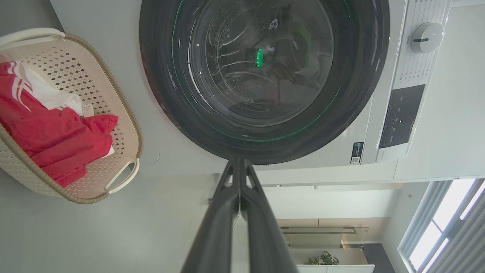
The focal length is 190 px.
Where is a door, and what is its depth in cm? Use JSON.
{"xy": [265, 76], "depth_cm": 42.9}
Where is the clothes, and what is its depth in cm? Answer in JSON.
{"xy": [53, 136], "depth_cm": 26.4}
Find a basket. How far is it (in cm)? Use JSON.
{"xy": [125, 113], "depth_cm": 41.7}
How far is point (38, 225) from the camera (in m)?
0.329
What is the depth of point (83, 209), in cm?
42.6
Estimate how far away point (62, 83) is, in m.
0.366
